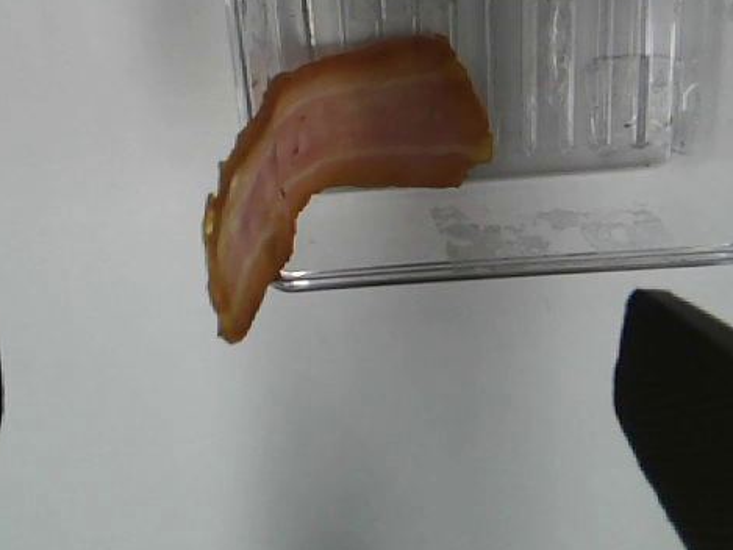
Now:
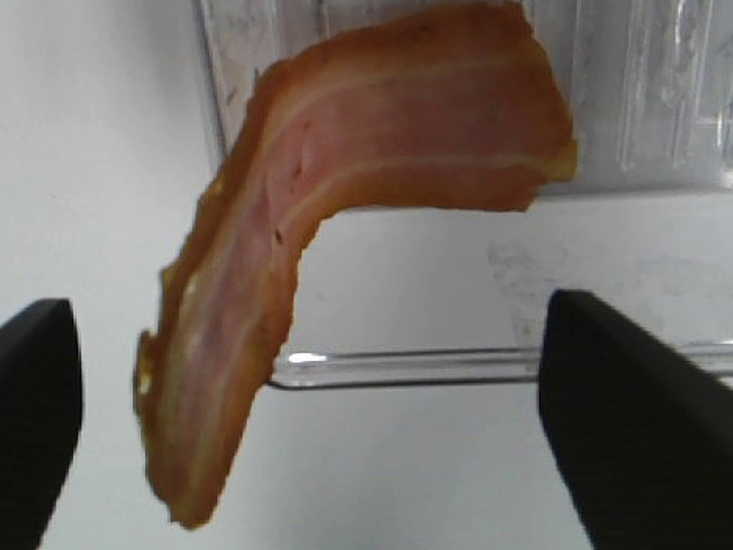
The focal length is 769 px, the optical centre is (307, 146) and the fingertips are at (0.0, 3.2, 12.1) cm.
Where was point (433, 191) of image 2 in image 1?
[393, 173]
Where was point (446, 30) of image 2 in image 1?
[397, 55]
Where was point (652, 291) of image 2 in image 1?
[544, 228]
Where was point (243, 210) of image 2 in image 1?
[263, 154]
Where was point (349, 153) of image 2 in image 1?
[332, 144]
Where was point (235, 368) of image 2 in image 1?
[256, 259]
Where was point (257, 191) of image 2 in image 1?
[271, 148]
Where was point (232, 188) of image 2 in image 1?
[257, 133]
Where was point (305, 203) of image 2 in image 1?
[301, 176]
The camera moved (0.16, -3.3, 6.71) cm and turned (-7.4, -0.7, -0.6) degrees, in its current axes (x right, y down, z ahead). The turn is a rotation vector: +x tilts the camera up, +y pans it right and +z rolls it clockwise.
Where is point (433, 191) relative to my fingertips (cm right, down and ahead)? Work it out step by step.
Same point in image 1: (393, 173)
Lens distortion: small
With the camera's turn undone = (393, 173) rotated by (7.4, 0.7, 0.6) degrees = (403, 74)
Disparity in y = 74 - 191 = -117 px
Pixels from centre = 74 - 146 = -72 px
Depth = (focal length * move down - pixels from centre * move ahead) / disparity = (769 * (-3.3) - (-72) * 6.71) / (-117) = (-2537.7 - (-483.12)) / (-117) = -2054.58 / (-117) = 17.6 cm
Right of the camera = (x - centre x) * depth / focal length = (433 - 307) * 17.6 / 769 = 2.9 cm
Down from the camera = (y - centre y) * depth / focal length = (191 - 146) * 17.6 / 769 = 1.0 cm
From the fingertips = (right, down, depth) - fingertips = (2.9, 1.0, 17.6) - (0.0, 3.2, 12.1) = (2.9, -2.2, 5.5) cm
Between the fingers? no
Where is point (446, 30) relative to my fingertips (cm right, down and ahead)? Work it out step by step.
Same point in image 1: (397, 55)
Lens distortion: small
With the camera's turn undone = (397, 55) rotated by (7.4, 0.7, 0.6) degrees = (410, -47)
Disparity in y = -47 - 30 = -77 px
Pixels from centre = -47 - 146 = -193 px
Depth = (focal length * move down - pixels from centre * move ahead) / disparity = (769 * (-3.3) - (-193) * 6.71) / (-77) = (-2537.7 - (-1295.03)) / (-77) = -1242.67 / (-77) = 16.1 cm
Right of the camera = (x - centre x) * depth / focal length = (446 - 307) * 16.1 / 769 = 2.9 cm
Down from the camera = (y - centre y) * depth / focal length = (30 - 146) * 16.1 / 769 = -2.4 cm
From the fingertips = (right, down, depth) - fingertips = (2.9, -2.4, 16.1) - (0.0, 3.2, 12.1) = (2.9, -5.6, 4.0) cm
Between the fingers? no
